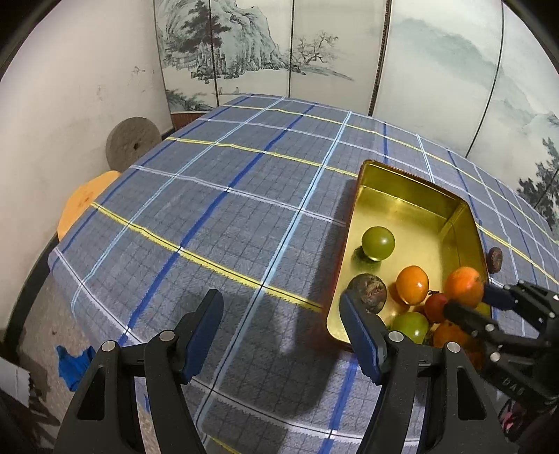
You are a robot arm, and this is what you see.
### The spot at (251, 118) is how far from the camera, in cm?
44.4 centimetres.

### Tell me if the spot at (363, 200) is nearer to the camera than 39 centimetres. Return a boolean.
True

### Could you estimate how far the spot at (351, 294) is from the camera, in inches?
4.2 inches.

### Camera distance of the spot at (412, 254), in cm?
22.3 centimetres.

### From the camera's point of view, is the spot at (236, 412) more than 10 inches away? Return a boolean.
False

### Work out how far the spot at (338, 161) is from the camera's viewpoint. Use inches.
13.2 inches.

